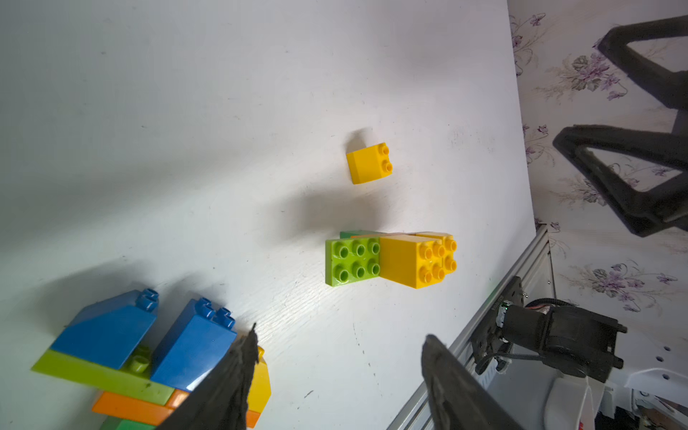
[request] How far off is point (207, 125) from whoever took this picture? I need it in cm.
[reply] 18.0
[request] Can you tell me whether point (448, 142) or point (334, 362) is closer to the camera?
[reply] point (334, 362)
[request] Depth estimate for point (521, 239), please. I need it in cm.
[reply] 53.4
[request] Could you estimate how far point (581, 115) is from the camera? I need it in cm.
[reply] 51.7
